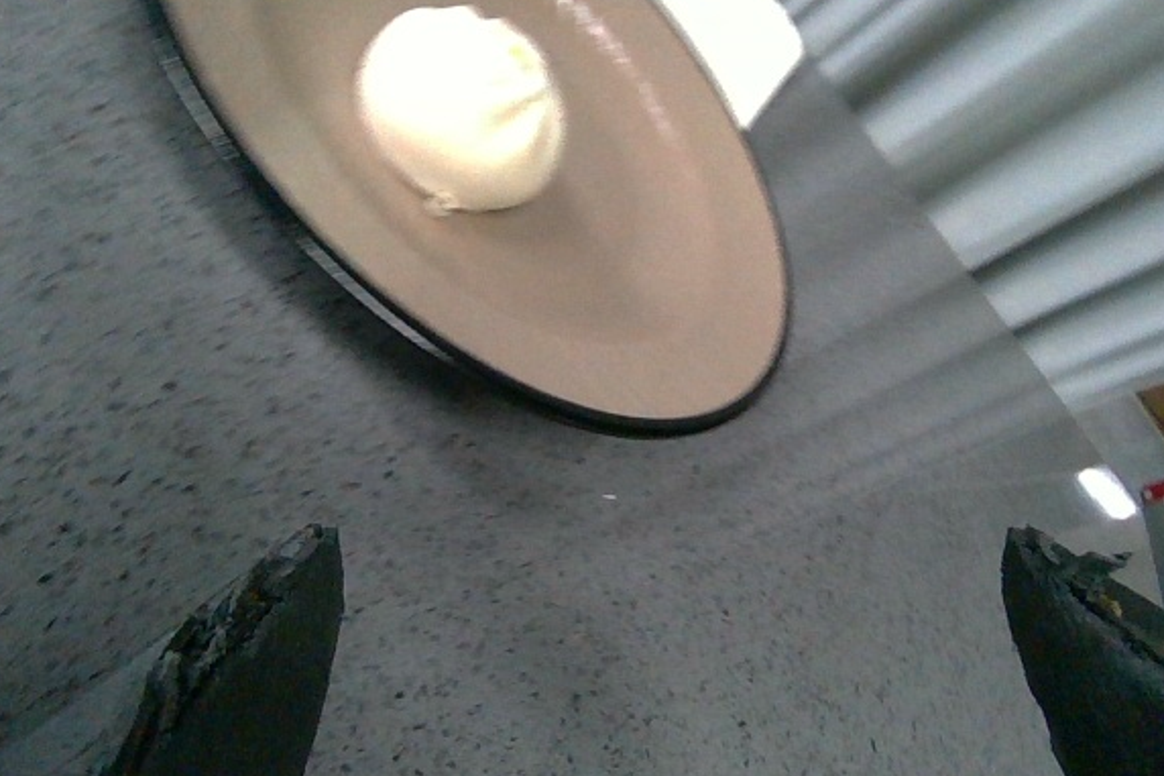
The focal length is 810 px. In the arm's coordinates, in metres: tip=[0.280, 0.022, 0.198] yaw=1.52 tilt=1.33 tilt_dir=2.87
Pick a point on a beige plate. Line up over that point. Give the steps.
Beige plate: pixel (627, 294)
Going straight down, the gripper lands at: (289, 737)
Error right in the picture ≈ 0.059 m
Error up in the picture ≈ 0.138 m
Picture right, in the arm's axes = (cos(yaw), sin(yaw)) = (cos(1.52), sin(1.52)) = (0.051, 0.999)
Picture up, in the arm's axes = (-sin(yaw), cos(yaw)) = (-0.999, 0.051)
Move = error right × picture right + error up × picture up = 0.059 × (0.051, 0.999) + 0.138 × (-0.999, 0.051) = (-0.135, 0.066) m
Goal = tip + move = (0.280, 0.022) + (-0.135, 0.066) = (0.145, 0.088) m
Length of the move = √((-0.135)² + 0.066²) = 0.150 m
Lined up before the move (within 0.02 m)? 0.150 ≥ 0.02, so no
